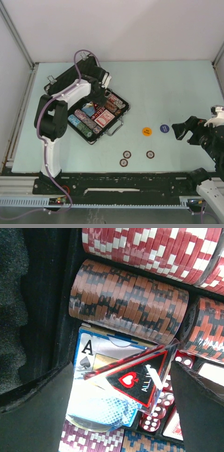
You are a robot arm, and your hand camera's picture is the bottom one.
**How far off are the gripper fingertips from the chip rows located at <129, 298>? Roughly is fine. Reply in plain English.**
Measured from the fingertips, the chip rows located at <129, 298> is 2 in away.

